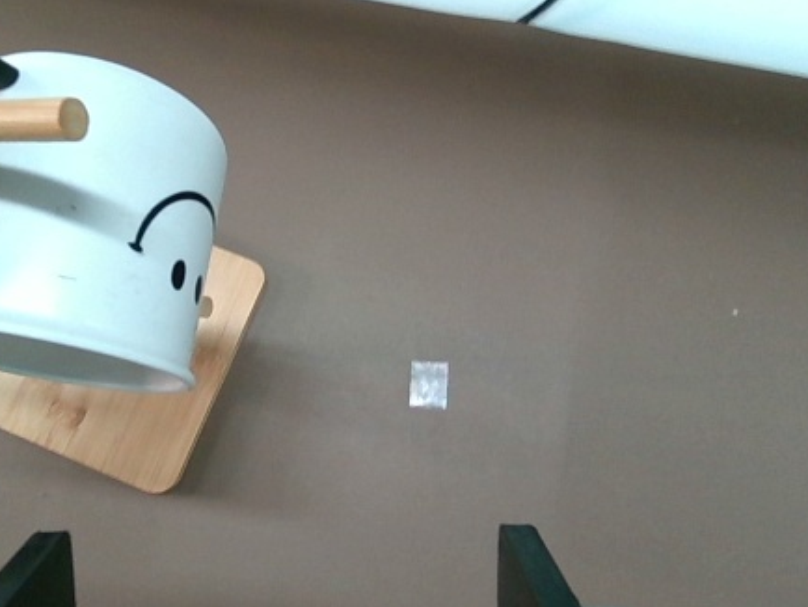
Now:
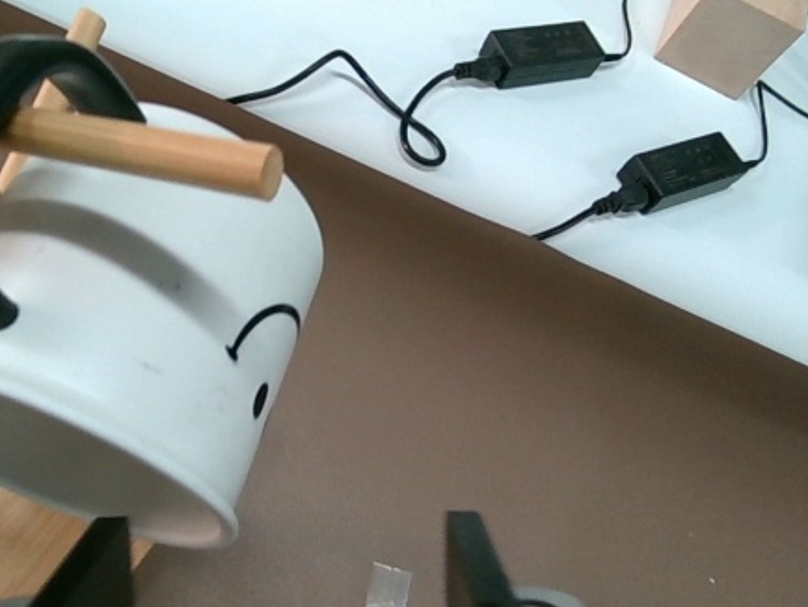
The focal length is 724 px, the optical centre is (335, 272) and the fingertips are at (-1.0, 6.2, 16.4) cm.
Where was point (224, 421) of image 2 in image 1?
[144, 300]
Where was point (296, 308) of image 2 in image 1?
[195, 190]
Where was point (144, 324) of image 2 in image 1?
[53, 245]
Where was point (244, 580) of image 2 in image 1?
[303, 398]
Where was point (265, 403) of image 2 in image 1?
[186, 275]
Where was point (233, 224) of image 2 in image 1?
[109, 143]
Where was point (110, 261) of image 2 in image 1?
[15, 203]
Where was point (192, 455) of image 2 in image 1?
[120, 333]
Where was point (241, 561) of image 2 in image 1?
[295, 384]
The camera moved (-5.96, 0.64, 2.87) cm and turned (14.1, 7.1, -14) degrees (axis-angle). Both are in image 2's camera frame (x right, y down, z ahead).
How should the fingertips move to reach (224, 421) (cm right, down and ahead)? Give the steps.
Match in image 1: (144, 300)
Lens distortion: small
Without the rotation = (144, 300) rotated by (-14.1, -7.1, 14) degrees = (13, 424)
Shift in x = 13 - 224 = -211 px
Pixels from centre = 13 - 335 = -322 px
Depth = (focal length * move right - pixels from centre * move ahead) / shift = (724 * (-5.96) - (-322) * 2.87) / (-211) = (-4315.04 - (-924.14)) / (-211) = -3390.9 / (-211) = 16.1 cm
Right of the camera = (x - centre x) * depth / focal length = (224 - 335) * 16.1 / 724 = -2.5 cm
Down from the camera = (y - centre y) * depth / focal length = (421 - 272) * 16.1 / 724 = 3.3 cm
From the fingertips = (right, down, depth) - fingertips = (-2.5, 3.3, 16.1) - (-1.0, 6.2, 16.4) = (-1.5, -2.9, -0.3) cm
Between the fingers? no
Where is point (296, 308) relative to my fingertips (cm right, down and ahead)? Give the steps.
Match in image 1: (195, 190)
Lens distortion: small
Without the rotation = (195, 190) rotated by (-14.1, -7.1, 14) degrees = (103, 324)
Shift in x = 103 - 296 = -193 px
Pixels from centre = 103 - 335 = -232 px
Depth = (focal length * move right - pixels from centre * move ahead) / shift = (724 * (-5.96) - (-232) * 2.87) / (-193) = (-4315.04 - (-665.84)) / (-193) = -3649.2 / (-193) = 18.9 cm
Right of the camera = (x - centre x) * depth / focal length = (296 - 335) * 18.9 / 724 = -1.0 cm
Down from the camera = (y - centre y) * depth / focal length = (308 - 272) * 18.9 / 724 = 0.9 cm
From the fingertips = (right, down, depth) - fingertips = (-1.0, 0.9, 18.9) - (-1.0, 6.2, 16.4) = (0.0, -5.3, 2.5) cm
Between the fingers? no
